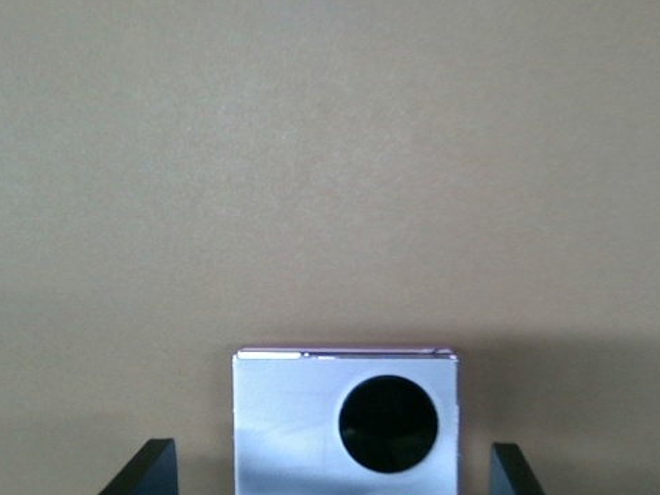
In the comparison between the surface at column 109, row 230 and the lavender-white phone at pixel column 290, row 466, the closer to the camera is the lavender-white phone at pixel column 290, row 466.
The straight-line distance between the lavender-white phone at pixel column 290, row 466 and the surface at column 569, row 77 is 0.16 metres.
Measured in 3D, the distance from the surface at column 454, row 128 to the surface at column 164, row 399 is 0.14 metres.
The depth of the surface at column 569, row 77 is 0.18 metres.
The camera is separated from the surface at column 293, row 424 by 0.17 metres.
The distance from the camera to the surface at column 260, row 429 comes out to 0.18 metres.
